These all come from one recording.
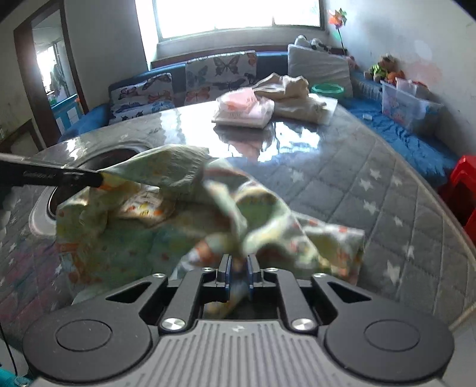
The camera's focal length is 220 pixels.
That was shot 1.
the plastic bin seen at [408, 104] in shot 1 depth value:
1.0 m.
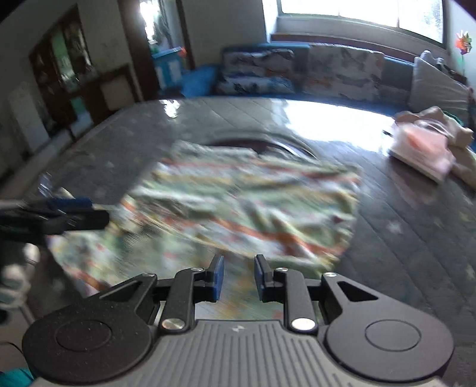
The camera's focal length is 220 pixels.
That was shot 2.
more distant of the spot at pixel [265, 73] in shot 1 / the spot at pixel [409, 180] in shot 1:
The spot at pixel [265, 73] in shot 1.
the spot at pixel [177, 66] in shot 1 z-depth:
1.7 m.
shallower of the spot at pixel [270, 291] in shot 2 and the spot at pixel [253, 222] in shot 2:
The spot at pixel [270, 291] in shot 2.
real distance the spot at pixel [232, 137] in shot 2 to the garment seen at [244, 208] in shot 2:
0.2 m.
